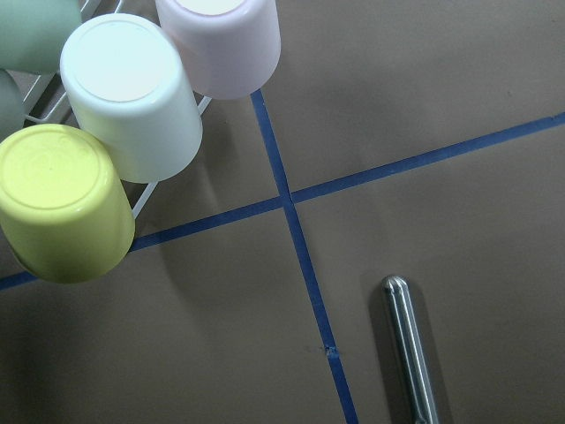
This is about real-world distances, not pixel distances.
- est. distance the spot at pixel [19, 398] to the spot at pixel [32, 356]: 3.9 centimetres
- the spot at pixel [387, 138] camera depth: 34.6 centimetres
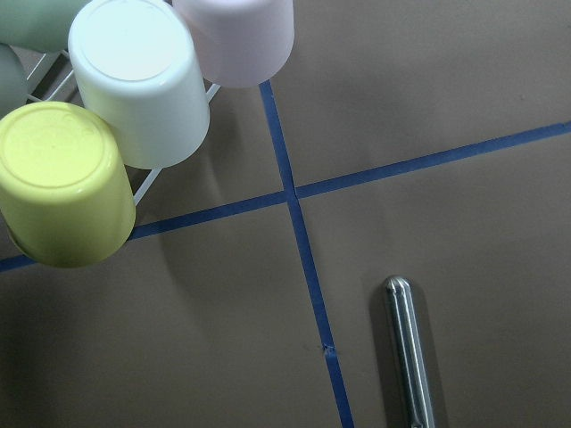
- est. distance the spot at pixel [389, 316] to the spot at pixel [533, 304]: 12.3 centimetres
- the spot at pixel [258, 375] camera depth: 34.6 centimetres
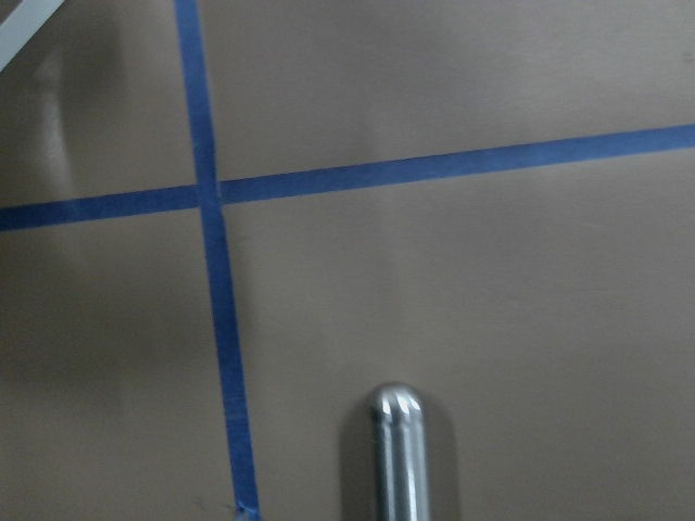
- est. distance the spot at pixel [295, 355] to the spot at pixel [406, 304]: 5.0 centimetres
- the spot at pixel [355, 149] camera depth: 20.7 centimetres
